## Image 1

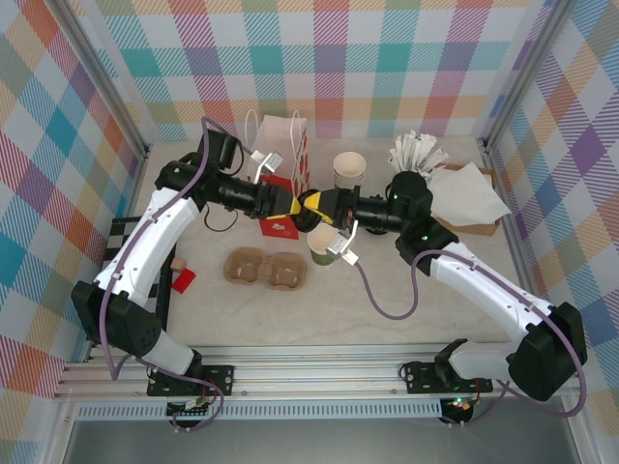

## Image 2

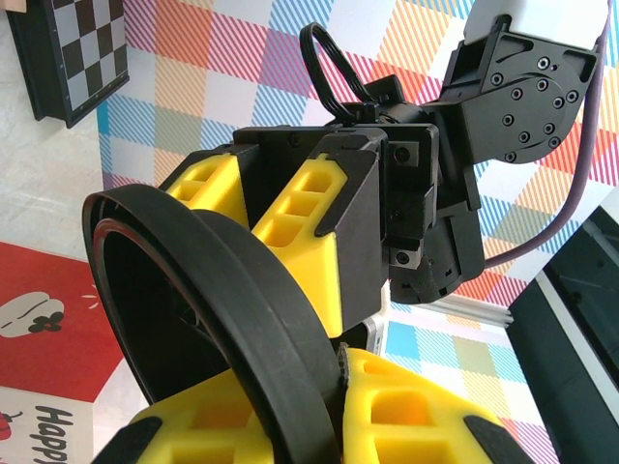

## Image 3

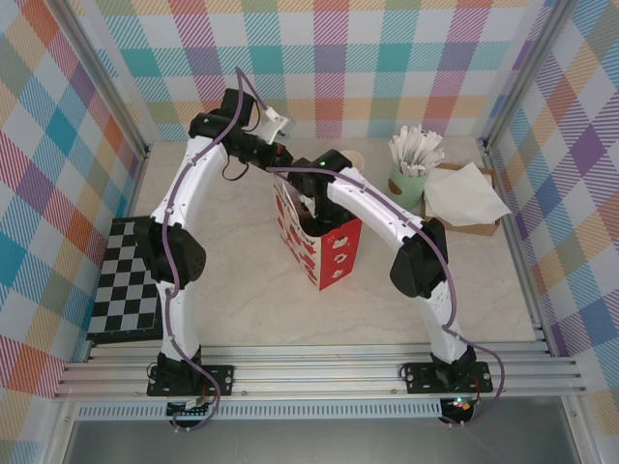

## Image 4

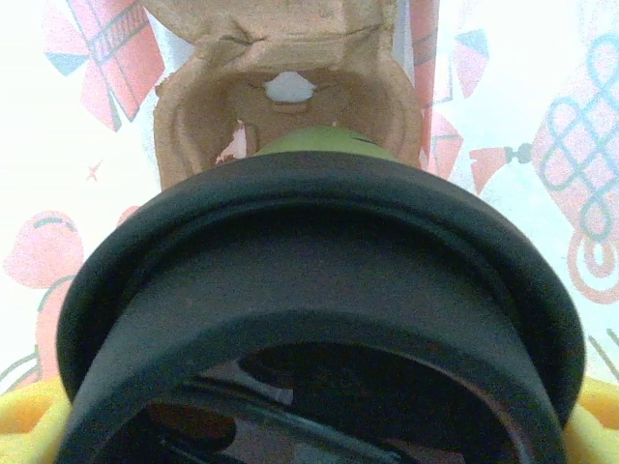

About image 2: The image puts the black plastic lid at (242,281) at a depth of 2.4 inches.
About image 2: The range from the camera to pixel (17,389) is 7.4 inches.
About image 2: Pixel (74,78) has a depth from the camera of 18.8 inches.
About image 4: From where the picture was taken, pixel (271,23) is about 4.9 inches away.
